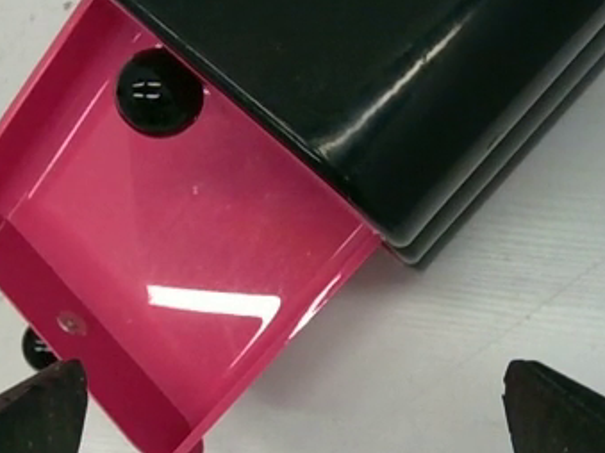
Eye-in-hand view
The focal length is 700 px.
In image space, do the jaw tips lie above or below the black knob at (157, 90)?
Below.
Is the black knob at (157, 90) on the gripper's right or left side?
Left.
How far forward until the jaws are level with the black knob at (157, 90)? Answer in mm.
Roughly 120 mm.
